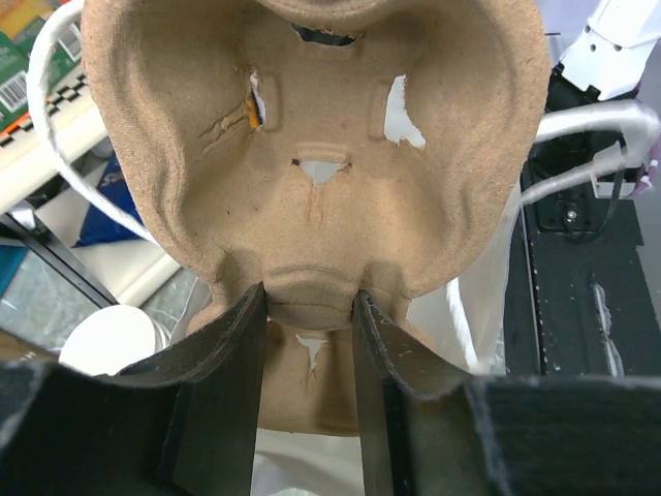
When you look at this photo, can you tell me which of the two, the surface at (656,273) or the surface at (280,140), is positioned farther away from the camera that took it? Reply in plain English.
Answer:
In terms of distance to the camera, between the surface at (656,273) and the surface at (280,140) the larger belongs to the surface at (656,273).
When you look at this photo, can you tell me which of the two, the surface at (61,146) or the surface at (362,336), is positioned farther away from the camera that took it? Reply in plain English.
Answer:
In terms of distance to the camera, between the surface at (61,146) and the surface at (362,336) the larger belongs to the surface at (61,146).
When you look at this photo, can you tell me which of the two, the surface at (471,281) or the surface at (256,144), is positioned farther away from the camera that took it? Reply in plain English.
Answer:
In terms of distance to the camera, between the surface at (471,281) and the surface at (256,144) the larger belongs to the surface at (471,281).
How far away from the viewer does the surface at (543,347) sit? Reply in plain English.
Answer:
From the look of it, the surface at (543,347) is 43.1 cm from the camera.
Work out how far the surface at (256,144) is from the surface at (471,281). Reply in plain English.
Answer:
A string stretched from the surface at (256,144) to the surface at (471,281) would measure 39.6 cm.
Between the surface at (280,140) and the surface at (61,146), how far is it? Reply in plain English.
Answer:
distance from the surface at (61,146) to the surface at (280,140) is roughly 31.7 cm
